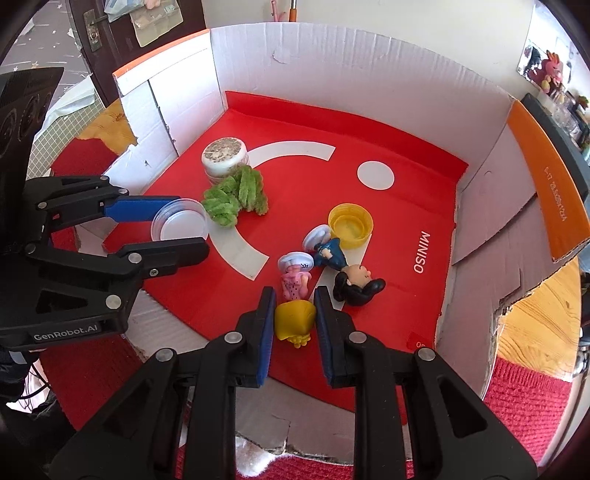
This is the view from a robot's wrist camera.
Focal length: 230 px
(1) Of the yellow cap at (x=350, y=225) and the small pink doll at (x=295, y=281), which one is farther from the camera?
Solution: The yellow cap
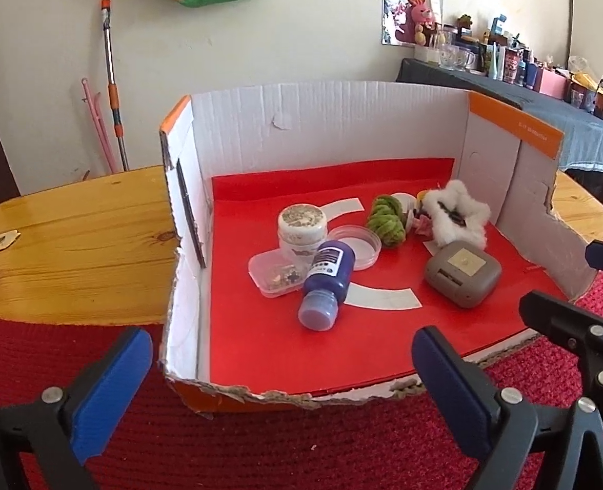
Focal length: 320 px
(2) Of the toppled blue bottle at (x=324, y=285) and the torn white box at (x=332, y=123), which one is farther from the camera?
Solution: The torn white box
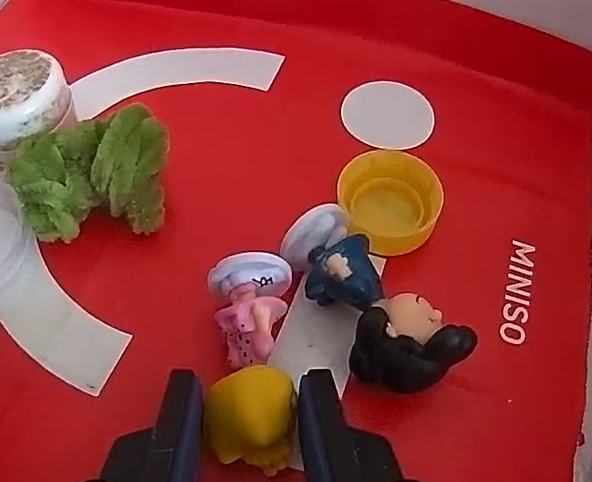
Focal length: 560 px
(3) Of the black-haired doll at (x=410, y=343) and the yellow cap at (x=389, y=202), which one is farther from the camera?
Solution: The yellow cap
